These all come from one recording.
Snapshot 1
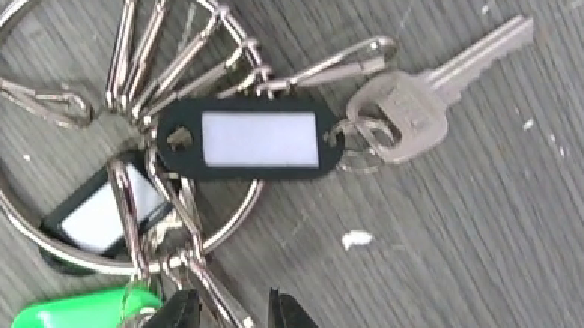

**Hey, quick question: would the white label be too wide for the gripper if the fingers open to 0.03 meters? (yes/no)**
no

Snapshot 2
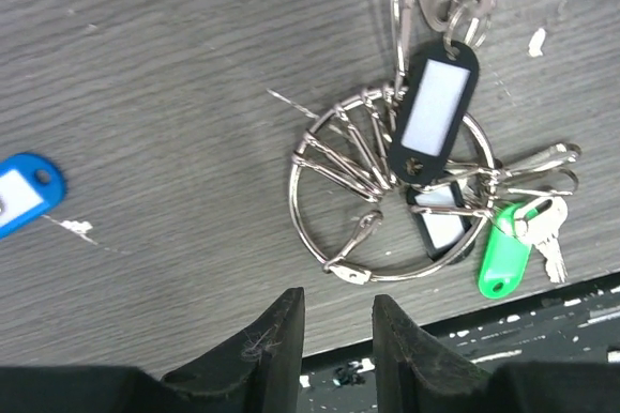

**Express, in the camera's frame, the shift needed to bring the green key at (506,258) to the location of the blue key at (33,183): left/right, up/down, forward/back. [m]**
0.190 meters left, 0.029 meters up and 0.035 meters back

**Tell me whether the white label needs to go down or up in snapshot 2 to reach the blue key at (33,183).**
down

